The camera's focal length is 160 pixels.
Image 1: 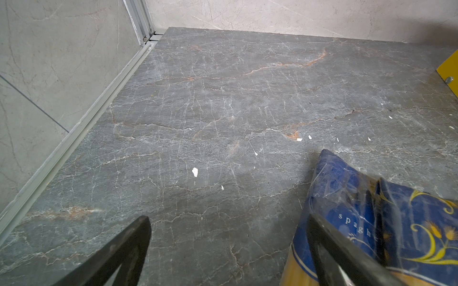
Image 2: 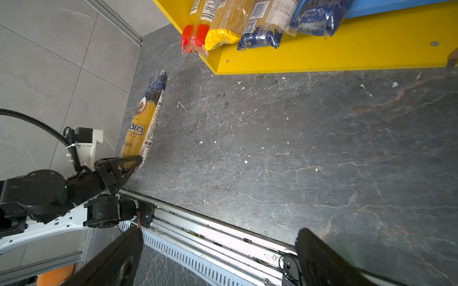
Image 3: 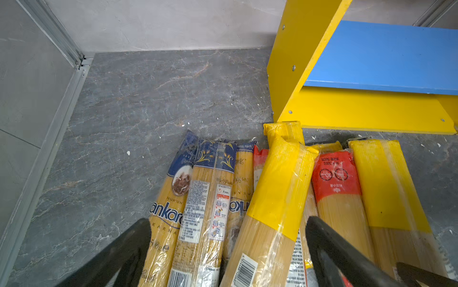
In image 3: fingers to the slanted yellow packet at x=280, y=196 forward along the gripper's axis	12.7 cm.
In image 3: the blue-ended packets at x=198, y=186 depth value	28.2 cm.
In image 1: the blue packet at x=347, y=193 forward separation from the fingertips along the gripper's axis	3.5 cm.
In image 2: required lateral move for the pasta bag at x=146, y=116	Left.
